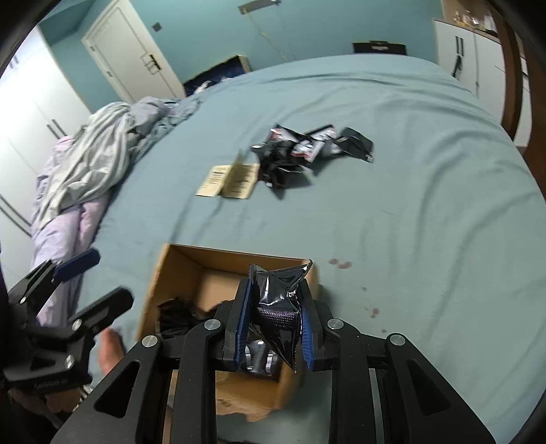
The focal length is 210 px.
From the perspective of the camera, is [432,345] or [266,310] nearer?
[266,310]

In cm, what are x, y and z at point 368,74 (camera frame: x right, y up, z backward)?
(28.7, 47.4, -46.3)

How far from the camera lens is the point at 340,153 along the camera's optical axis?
0.324m

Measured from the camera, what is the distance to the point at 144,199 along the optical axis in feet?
1.493

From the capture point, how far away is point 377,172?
0.922ft

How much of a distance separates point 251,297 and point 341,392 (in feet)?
0.222

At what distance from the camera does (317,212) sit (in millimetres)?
280

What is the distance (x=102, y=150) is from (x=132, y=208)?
339 mm

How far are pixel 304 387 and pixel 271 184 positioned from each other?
27.3cm

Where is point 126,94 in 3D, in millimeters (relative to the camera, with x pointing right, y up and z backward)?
(-1800, 1667, -1717)

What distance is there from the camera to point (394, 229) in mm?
231

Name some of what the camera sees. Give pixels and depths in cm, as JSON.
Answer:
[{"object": "box", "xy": [191, 266], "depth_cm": 26.6}]

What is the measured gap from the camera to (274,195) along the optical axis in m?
0.320

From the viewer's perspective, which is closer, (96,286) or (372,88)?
(96,286)

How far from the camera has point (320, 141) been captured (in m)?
0.311

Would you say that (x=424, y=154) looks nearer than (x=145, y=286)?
Yes

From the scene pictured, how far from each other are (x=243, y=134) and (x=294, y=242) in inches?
12.36

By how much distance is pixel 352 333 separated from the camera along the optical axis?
70 mm
